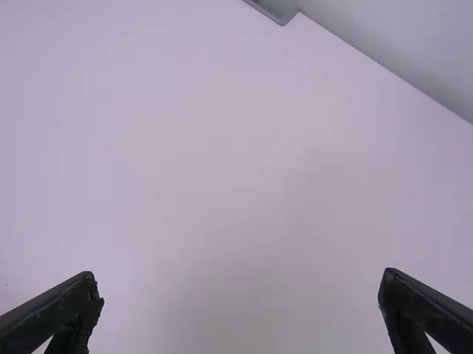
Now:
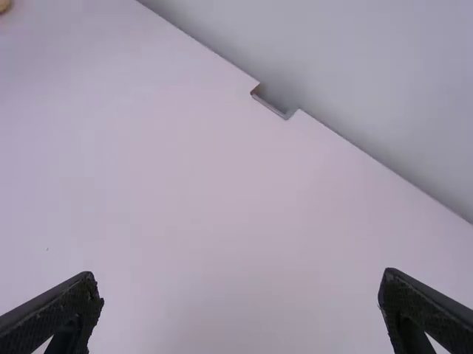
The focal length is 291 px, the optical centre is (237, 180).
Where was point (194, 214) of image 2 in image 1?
[165, 136]
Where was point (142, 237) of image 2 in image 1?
[103, 164]
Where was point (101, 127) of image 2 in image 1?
[53, 36]
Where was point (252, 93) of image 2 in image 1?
out of view
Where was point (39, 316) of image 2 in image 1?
on the gripper
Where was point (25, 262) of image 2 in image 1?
out of view
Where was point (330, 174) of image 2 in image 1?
[335, 89]
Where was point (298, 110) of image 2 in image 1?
[298, 14]
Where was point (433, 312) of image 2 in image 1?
on the gripper
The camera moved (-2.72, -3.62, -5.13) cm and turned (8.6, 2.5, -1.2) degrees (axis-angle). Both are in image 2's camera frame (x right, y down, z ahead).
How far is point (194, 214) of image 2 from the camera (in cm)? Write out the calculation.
In image 1: (165, 136)
Lens distortion: small
Without the rotation = (165, 136) rotated by (-8.6, -2.5, 1.2) degrees = (153, 178)
Shift in x = 153 - 194 = -41 px
Pixels from centre = 153 - 237 = -84 px
Depth = (focal length * move right - pixels from centre * move ahead) / shift = (291 * (-2.72) - (-84) * (-5.13)) / (-41) = (-791.52 - 430.92) / (-41) = -1222.44 / (-41) = 29.8 cm
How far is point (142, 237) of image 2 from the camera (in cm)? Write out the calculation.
In image 1: (103, 164)
Lens distortion: small
Without the rotation = (103, 164) rotated by (-8.6, -2.5, 1.2) degrees = (87, 205)
Shift in x = 87 - 142 = -55 px
Pixels from centre = 87 - 237 = -150 px
Depth = (focal length * move right - pixels from centre * move ahead) / shift = (291 * (-2.72) - (-150) * (-5.13)) / (-55) = (-791.52 - 769.5) / (-55) = -1561.02 / (-55) = 28.4 cm
